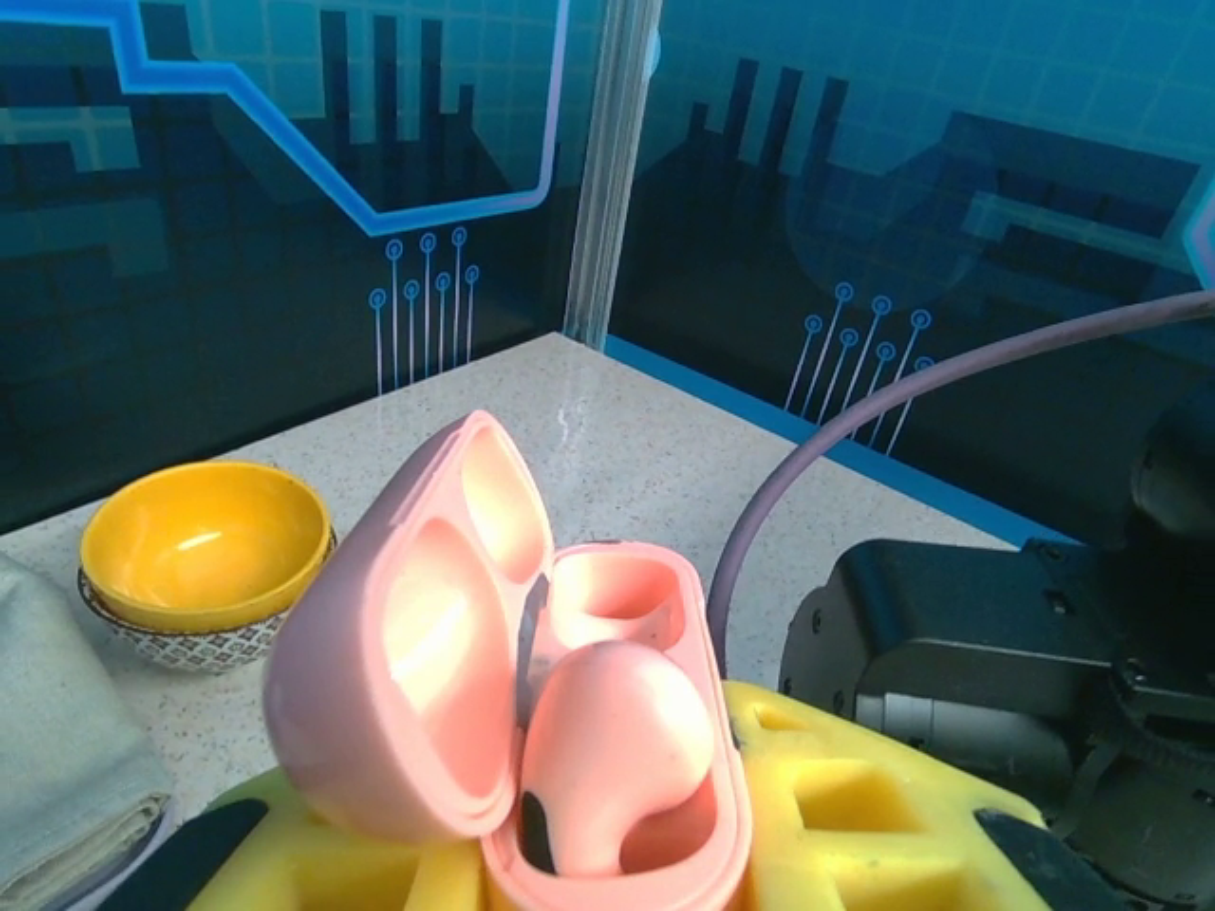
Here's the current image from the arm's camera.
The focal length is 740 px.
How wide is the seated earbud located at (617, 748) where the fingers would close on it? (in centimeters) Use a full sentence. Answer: The width across the seated earbud located at (617, 748) works out to 1.4 cm.
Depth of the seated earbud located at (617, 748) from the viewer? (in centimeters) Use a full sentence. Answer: From the lens, the seated earbud located at (617, 748) is about 5.3 cm away.
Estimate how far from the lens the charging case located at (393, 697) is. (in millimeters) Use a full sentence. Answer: The charging case located at (393, 697) has a depth from the camera of 48 mm.
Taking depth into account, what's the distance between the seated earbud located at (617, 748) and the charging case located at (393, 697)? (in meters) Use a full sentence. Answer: distance from the seated earbud located at (617, 748) to the charging case located at (393, 697) is roughly 0.016 m
